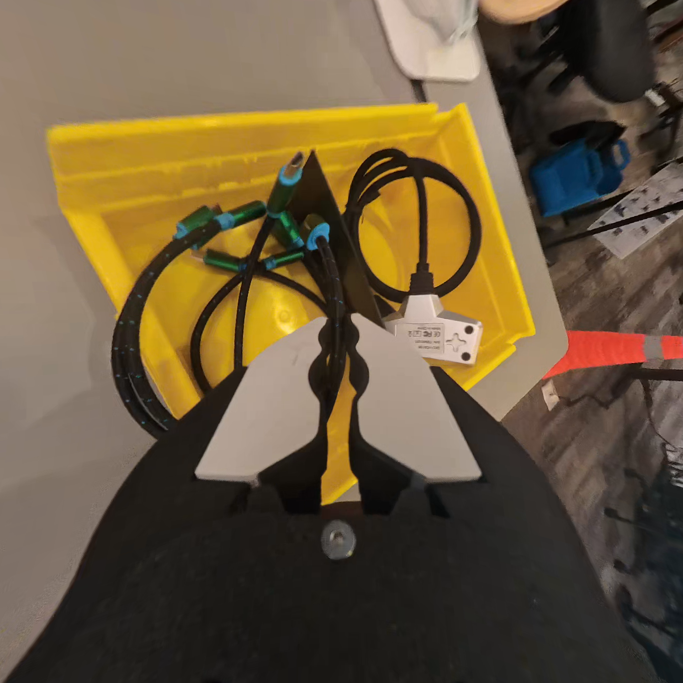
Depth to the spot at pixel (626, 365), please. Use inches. about 86.6 inches
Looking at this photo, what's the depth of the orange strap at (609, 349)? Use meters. about 1.377 meters
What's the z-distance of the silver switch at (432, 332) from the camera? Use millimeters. about 245 millimeters
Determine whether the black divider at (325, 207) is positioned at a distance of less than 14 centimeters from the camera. no
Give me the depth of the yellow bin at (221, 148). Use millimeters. about 167 millimeters
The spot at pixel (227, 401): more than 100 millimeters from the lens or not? no
